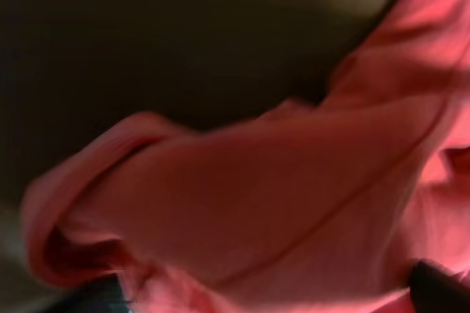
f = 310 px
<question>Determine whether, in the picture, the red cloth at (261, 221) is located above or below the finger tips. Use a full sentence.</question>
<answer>In the picture, the red cloth at (261, 221) is above the finger tips.</answer>
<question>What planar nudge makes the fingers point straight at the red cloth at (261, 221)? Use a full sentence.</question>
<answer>The alignment correction needed for the red cloth in the gripper frame is 0.002 m to the left and 0.019 m up.</answer>
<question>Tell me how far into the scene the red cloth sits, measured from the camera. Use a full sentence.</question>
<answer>The camera is separated from the red cloth by 0.090 m.</answer>
